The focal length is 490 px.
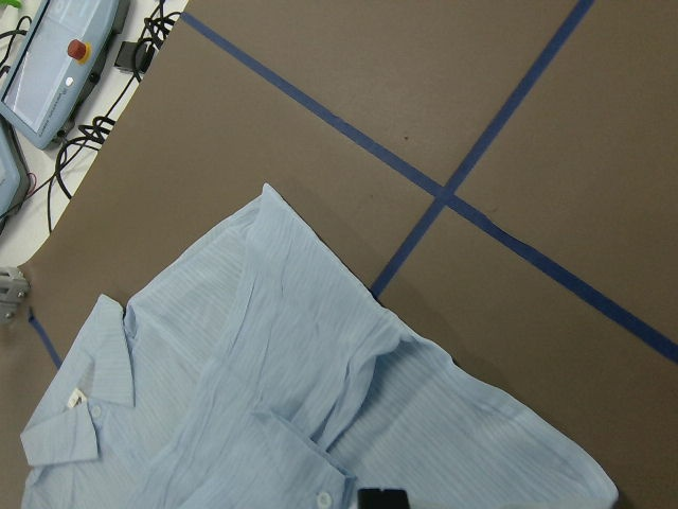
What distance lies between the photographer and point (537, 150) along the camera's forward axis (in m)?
0.346

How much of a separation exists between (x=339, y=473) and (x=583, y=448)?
172 mm

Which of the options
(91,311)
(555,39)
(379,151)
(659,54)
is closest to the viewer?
(659,54)

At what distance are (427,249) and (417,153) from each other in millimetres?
79

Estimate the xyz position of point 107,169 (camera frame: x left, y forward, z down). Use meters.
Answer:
(0.277, 0.583, -0.100)

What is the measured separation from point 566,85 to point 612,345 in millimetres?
180

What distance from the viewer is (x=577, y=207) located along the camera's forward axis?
32.6 cm

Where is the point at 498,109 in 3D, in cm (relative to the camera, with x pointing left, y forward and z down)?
(-11.8, 36.5, -10.7)

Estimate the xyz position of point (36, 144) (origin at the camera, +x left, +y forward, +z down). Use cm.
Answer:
(50.7, 81.6, -18.1)

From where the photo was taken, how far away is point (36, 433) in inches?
21.85

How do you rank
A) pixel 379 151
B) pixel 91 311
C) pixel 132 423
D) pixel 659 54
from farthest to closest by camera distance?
1. pixel 91 311
2. pixel 132 423
3. pixel 379 151
4. pixel 659 54

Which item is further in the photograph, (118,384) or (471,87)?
(118,384)

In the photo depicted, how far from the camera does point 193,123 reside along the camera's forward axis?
1.721 ft

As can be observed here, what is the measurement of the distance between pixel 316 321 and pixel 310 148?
15.7cm

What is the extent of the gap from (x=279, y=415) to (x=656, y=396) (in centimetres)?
26.6

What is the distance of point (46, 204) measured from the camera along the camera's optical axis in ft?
2.688

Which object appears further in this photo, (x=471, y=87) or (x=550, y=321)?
(x=471, y=87)

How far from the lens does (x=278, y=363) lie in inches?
16.28

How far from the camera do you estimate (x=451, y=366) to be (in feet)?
1.129

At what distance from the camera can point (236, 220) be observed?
1.535 ft

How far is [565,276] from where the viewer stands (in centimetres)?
32.2

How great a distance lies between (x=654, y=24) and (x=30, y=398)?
70.3 cm

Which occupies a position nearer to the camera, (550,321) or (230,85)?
(550,321)
